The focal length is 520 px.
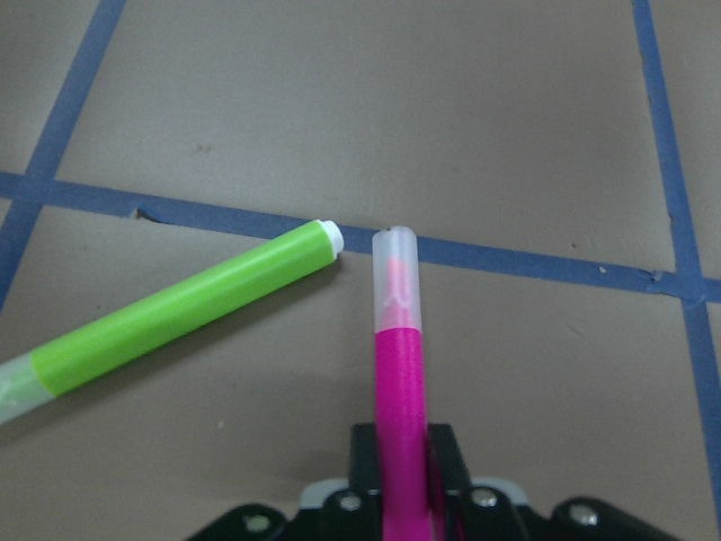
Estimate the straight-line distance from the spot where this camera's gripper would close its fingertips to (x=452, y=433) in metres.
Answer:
0.030

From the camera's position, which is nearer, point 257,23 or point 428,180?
point 428,180

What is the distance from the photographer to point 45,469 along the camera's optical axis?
14.8 centimetres

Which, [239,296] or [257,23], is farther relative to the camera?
[257,23]

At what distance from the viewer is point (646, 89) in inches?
9.31

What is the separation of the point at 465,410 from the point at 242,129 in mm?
132

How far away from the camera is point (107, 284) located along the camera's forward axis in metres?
0.171

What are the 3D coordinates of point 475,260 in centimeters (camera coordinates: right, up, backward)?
(4.1, 0.4, -19.1)

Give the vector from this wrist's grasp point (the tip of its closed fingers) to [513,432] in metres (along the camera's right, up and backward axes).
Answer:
(0.036, 0.006, -0.008)

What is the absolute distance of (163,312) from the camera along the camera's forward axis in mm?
157

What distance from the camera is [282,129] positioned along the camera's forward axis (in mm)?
204

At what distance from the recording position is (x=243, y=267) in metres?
0.165

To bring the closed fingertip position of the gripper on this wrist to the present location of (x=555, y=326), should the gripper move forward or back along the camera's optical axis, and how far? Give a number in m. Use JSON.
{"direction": "forward", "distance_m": 0.024}

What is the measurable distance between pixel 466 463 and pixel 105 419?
11.0 centimetres

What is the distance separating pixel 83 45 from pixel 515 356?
0.205 metres

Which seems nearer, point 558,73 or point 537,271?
point 537,271

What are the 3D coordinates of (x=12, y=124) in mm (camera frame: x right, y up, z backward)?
(-128, 54, -191)

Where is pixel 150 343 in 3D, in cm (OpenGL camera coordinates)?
(-6.3, -2.2, -15.6)

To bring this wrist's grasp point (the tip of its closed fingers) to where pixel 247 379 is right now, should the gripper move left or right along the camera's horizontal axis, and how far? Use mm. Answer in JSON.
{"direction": "left", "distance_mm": 48}

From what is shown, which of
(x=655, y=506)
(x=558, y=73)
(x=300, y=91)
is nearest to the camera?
(x=655, y=506)

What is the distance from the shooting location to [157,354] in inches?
6.46

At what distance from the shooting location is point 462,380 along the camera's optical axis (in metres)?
0.173

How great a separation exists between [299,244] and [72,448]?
3.51 inches

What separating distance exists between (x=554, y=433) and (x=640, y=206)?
101 mm

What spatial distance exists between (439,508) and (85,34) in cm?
22.0

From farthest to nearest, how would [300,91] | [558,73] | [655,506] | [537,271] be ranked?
1. [558,73]
2. [300,91]
3. [537,271]
4. [655,506]

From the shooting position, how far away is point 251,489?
0.152 metres
